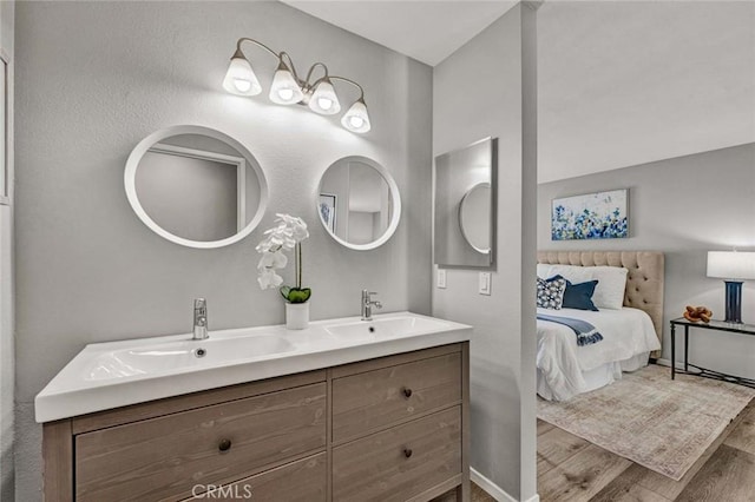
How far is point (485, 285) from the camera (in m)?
1.849
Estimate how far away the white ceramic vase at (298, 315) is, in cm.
160.7
